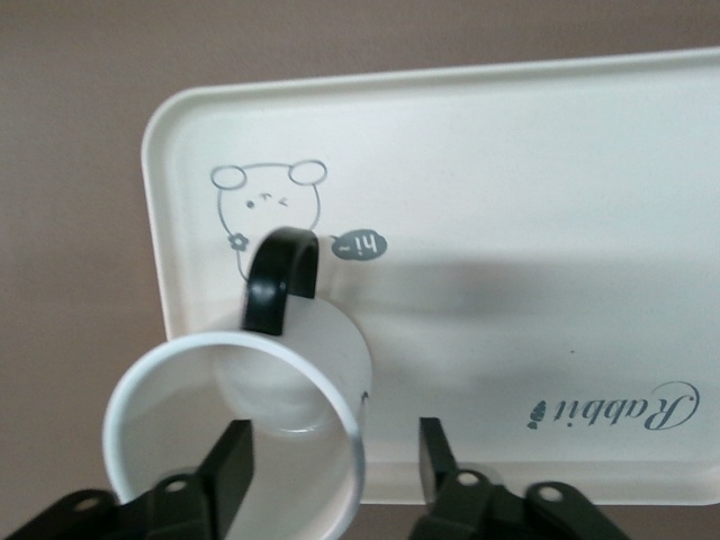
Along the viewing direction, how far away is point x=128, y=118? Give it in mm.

It's about 220 mm away.

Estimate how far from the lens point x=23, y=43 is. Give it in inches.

8.6 in, roughly.

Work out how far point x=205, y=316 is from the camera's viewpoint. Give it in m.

Roughly 0.234 m from the viewpoint.

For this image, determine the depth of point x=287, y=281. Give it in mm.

Somewhere near 170 mm.

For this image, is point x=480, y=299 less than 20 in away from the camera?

yes

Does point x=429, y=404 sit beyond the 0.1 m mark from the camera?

yes

